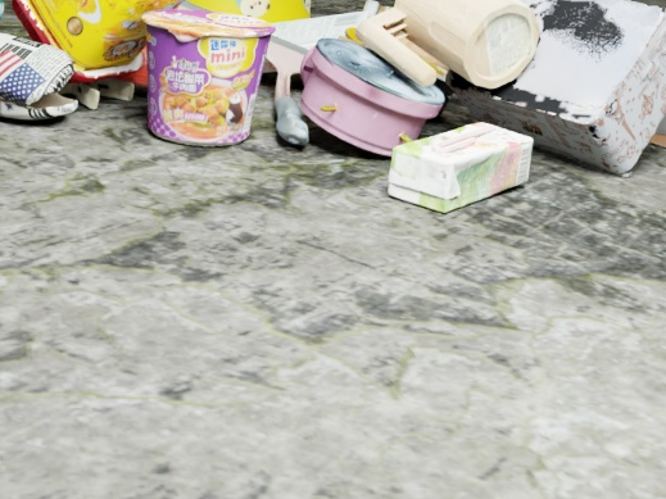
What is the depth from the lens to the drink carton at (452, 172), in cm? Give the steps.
Opposite edges: (387, 188), (533, 147)
True span parallel to the image plane ~ 11.4 cm
Apparent span = sqrt((533 - 387)**2 + (188 - 147)**2) = 152 px
Focal length ~ 1180 px
Depth = focal length * true span / apparent span = 1180 * 11.4 / 152 = 88.5 cm
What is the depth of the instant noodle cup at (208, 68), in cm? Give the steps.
Opposite edges: (206, 9), (206, 146)
True span parallel to the image plane ~ 11.3 cm
Apparent span = 146 - 9 = 137 px
Depth = focal length * true span / apparent span = 1180 * 11.3 / 137 = 97.3 cm
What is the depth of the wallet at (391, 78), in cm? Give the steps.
Opposite edges: (330, 47), (439, 106)
True span parallel to the image plane ~ 11.7 cm
Apparent span = sqrt((439 - 330)**2 + (106 - 47)**2) = 124 px
Depth = focal length * true span / apparent span = 1180 * 11.7 / 124 = 111.3 cm
